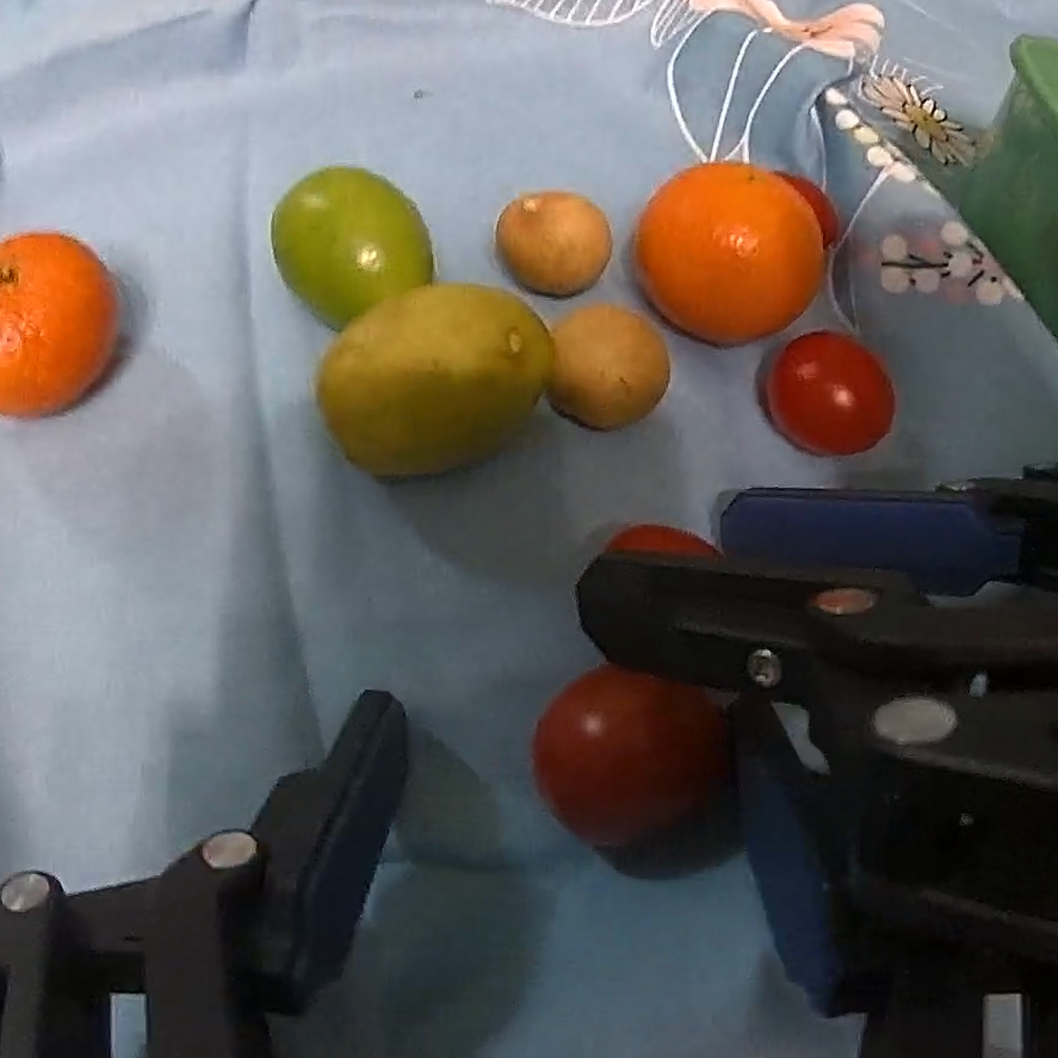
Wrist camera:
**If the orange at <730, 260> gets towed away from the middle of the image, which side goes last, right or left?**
left

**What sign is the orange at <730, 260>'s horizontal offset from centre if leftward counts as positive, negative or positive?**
negative

